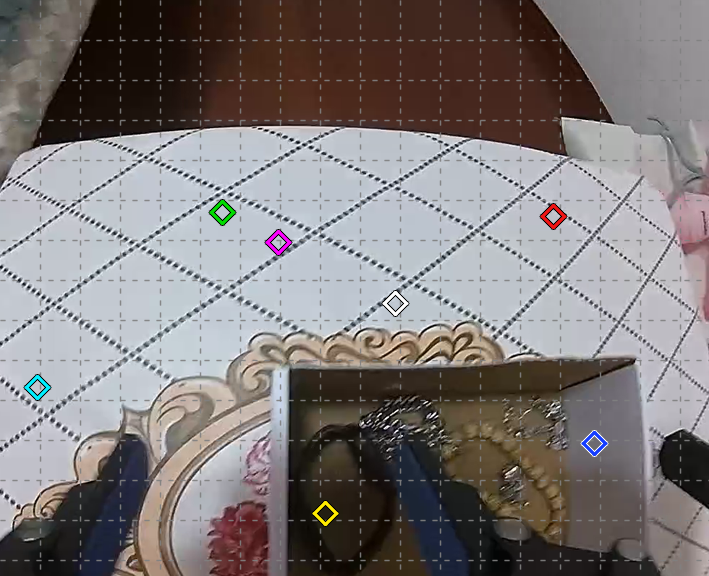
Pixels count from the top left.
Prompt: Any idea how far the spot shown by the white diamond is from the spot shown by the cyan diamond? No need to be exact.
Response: 21 cm

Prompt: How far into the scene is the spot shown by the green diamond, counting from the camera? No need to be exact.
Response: 26 cm

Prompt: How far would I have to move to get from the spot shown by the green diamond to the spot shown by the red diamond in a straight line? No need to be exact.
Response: 23 cm

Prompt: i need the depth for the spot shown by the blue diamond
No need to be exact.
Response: 21 cm

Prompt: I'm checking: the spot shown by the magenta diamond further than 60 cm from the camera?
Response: No

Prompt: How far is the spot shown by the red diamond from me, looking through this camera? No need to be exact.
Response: 30 cm

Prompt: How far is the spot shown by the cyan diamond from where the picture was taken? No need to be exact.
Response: 20 cm

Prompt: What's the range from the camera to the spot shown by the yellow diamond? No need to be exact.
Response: 20 cm

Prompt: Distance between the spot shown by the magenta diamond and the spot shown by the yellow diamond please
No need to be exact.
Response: 15 cm

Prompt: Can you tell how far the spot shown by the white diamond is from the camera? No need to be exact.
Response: 25 cm

